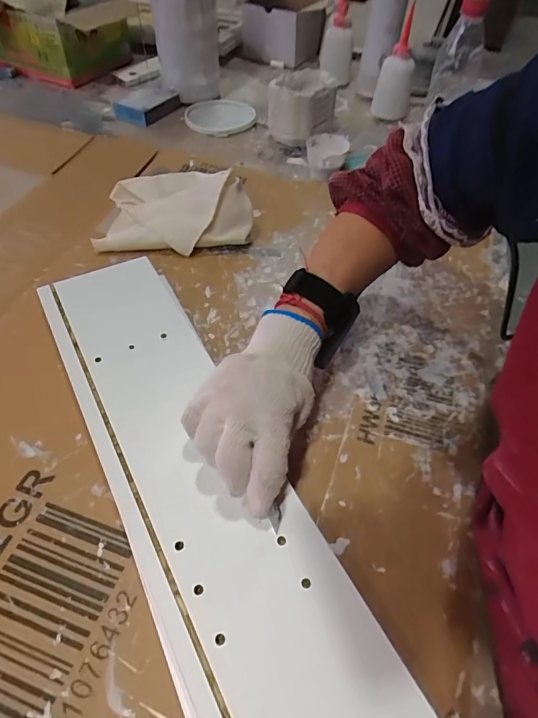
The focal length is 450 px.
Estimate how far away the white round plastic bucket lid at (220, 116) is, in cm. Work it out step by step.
Edge pixels: (184, 118), (256, 118)
True size ≈ 12.8 cm
Size in the image = 256 - 184 = 72 px
Depth = focal length × true size / size in the image = 450 × 12.8 / 72 = 80.0 cm
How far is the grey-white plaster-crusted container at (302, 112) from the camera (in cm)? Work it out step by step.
Edge pixels: (301, 69), (301, 146)
True size ≈ 12.9 cm
Size in the image = 146 - 69 = 77 px
Depth = focal length × true size / size in the image = 450 × 12.9 / 77 = 75.4 cm
